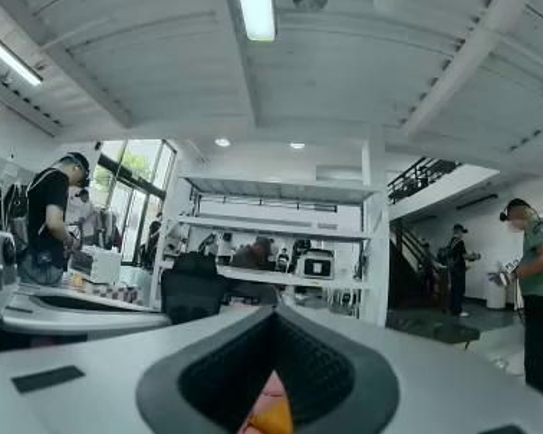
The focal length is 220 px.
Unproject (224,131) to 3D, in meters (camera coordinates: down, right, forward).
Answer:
(-1.067, -0.589, 2.554)

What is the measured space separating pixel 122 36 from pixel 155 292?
2.322 m

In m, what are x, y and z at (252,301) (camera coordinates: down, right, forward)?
(0.980, -0.224, 2.454)

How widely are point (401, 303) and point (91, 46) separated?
19.961 feet

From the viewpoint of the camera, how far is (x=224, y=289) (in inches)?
64.84

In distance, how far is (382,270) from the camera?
171.3cm

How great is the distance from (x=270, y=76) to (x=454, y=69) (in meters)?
1.709

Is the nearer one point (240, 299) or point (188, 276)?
point (188, 276)

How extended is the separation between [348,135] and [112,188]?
5.126 metres

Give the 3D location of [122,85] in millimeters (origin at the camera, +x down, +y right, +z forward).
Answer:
(-1528, -1773, 1999)

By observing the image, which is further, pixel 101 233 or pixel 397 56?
pixel 101 233

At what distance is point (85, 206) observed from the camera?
3589mm

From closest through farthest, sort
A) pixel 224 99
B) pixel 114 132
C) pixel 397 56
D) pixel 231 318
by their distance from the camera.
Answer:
pixel 231 318 < pixel 397 56 < pixel 224 99 < pixel 114 132

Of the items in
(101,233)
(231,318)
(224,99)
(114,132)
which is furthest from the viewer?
(101,233)

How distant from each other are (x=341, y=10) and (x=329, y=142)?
1.518 m

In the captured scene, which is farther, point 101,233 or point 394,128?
point 101,233

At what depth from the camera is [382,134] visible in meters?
2.327

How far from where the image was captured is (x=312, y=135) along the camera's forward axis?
2.483 meters

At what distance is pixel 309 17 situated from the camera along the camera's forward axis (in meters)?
1.240

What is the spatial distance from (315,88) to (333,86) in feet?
0.636

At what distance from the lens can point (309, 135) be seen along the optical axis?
97.87 inches

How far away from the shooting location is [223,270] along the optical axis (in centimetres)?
170.9

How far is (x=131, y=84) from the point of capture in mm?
1994
